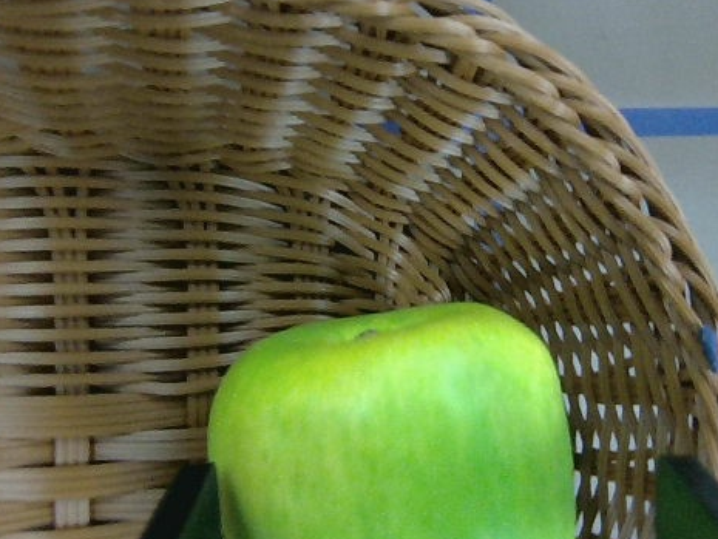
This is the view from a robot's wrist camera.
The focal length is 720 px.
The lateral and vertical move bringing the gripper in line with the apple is 0.4 inches left and 0.4 inches up.
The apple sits 5.9 inches from the camera.
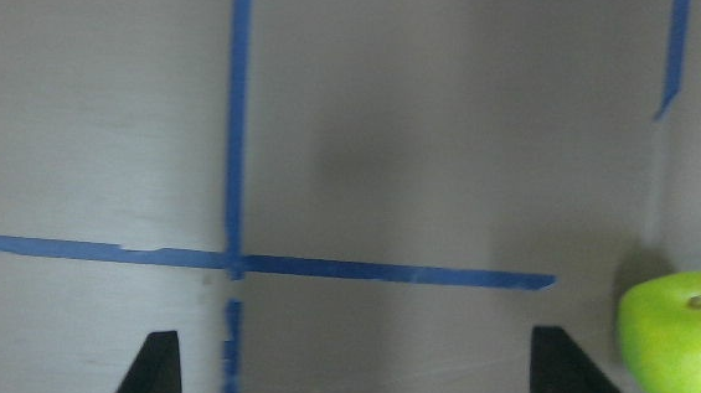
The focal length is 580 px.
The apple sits 11.4 inches from the camera.
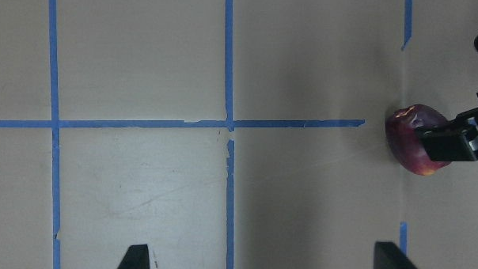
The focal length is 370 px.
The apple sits 17.8 inches from the camera.
